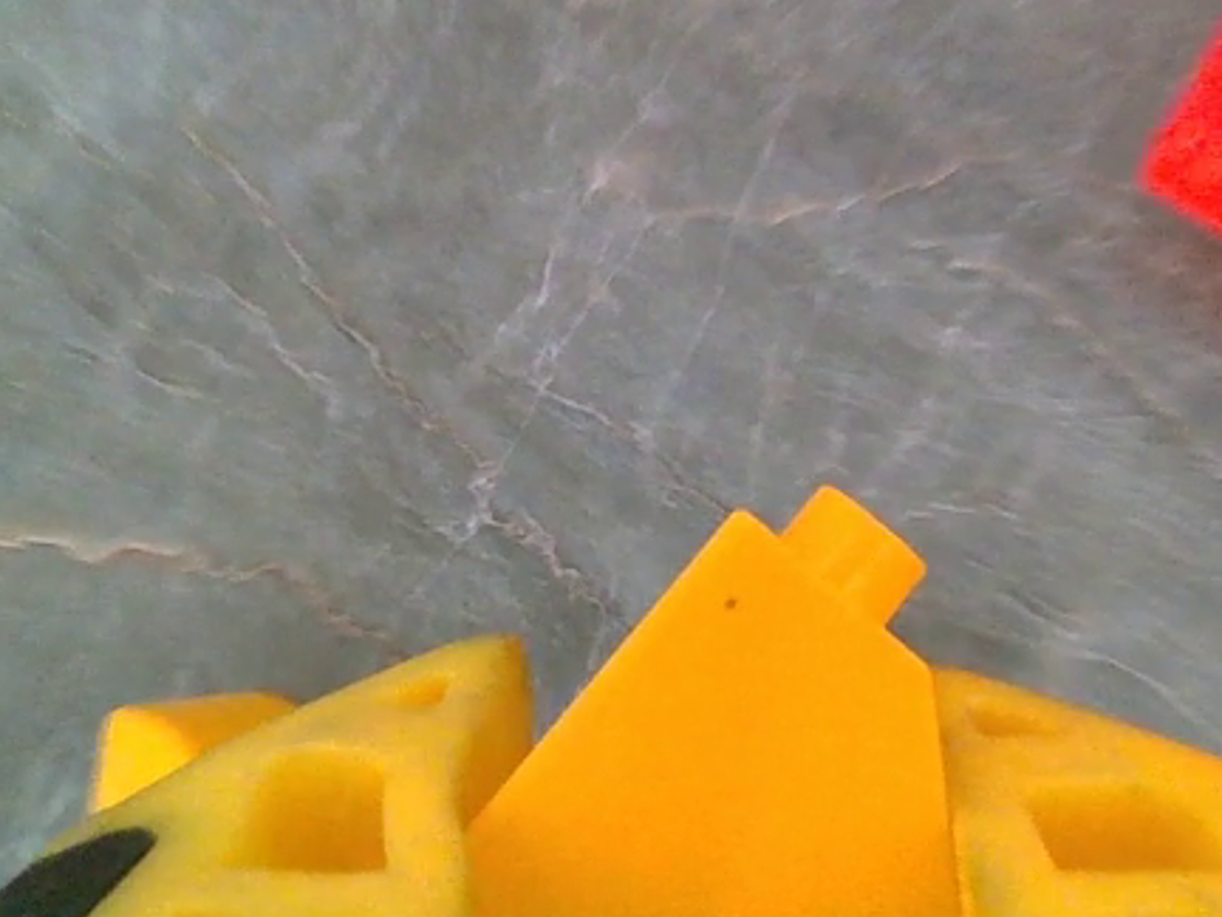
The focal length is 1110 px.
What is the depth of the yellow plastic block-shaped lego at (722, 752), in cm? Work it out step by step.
Physical size ≈ 2.8 cm
Edges: (520, 769), (937, 734)
Size in pixels = √((937 − 520)² + (769 − 734)²) = 418 px
Distance from the camera = focal length × physical size / size in pixels = 1110 × 2.8 / 418 = 7.4 cm
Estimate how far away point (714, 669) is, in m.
0.077
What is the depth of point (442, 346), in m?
0.184
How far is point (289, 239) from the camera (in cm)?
19.5
